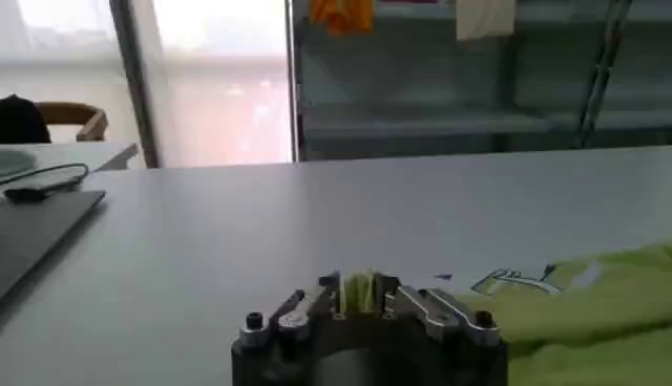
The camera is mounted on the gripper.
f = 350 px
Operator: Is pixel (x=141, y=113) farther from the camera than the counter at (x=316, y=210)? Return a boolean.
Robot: true
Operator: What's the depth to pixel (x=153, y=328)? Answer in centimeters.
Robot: 24.8
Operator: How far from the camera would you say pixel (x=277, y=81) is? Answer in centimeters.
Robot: 159.3
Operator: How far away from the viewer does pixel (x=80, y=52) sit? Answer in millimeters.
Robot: 1486
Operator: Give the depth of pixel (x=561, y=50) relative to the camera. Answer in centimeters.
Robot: 139.9
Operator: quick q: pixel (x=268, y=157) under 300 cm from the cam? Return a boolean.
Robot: true
